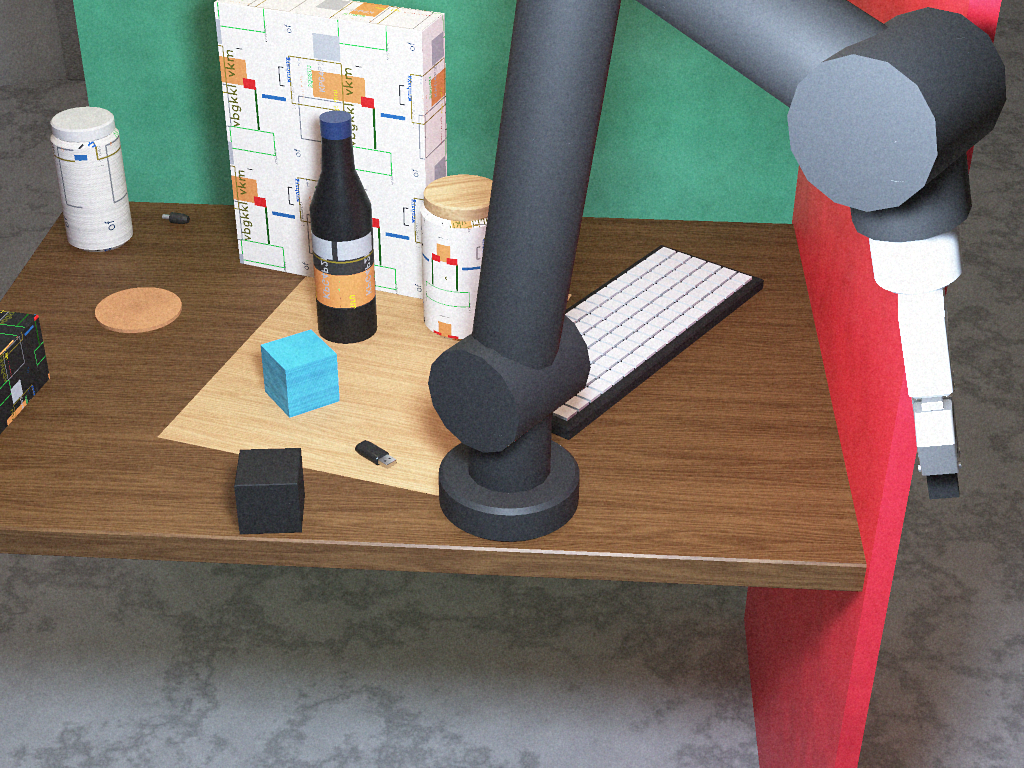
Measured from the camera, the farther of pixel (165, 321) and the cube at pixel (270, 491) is pixel (165, 321).
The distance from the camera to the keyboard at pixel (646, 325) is 1.52 metres.
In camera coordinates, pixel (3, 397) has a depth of 1.38 metres.
